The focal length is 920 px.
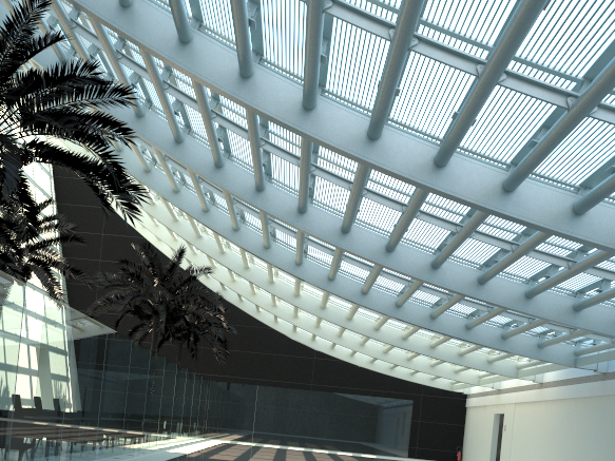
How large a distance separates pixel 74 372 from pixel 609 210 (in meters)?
8.75

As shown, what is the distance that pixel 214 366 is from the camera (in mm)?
42760

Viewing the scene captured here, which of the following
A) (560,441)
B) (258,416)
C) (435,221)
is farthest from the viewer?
(258,416)

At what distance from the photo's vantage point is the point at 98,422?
17555 millimetres

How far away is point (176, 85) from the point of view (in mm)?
16908

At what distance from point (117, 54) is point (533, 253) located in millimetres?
7758

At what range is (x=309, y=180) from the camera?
16.7 m

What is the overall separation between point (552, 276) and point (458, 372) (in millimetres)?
20213

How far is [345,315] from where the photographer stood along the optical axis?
101ft

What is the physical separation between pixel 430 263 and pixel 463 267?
0.65 metres

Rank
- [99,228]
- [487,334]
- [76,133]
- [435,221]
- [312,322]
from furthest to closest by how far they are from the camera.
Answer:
[99,228] → [312,322] → [487,334] → [435,221] → [76,133]

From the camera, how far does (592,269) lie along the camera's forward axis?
15.7 metres

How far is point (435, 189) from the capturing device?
12723 mm

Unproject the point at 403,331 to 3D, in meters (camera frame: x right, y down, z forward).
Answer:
(3.17, 3.32, 30.56)

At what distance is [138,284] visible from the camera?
30.4 m

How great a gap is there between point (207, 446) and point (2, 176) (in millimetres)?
21856

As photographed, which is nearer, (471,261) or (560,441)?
(471,261)

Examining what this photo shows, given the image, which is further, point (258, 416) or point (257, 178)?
point (258, 416)

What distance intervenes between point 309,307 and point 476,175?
1834cm

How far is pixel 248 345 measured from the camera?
4299 centimetres

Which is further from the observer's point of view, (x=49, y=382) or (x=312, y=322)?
(x=312, y=322)

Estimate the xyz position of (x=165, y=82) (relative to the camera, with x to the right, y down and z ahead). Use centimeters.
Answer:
(-243, -246, 1624)

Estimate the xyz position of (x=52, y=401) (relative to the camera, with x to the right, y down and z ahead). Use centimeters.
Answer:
(-400, 263, 1399)
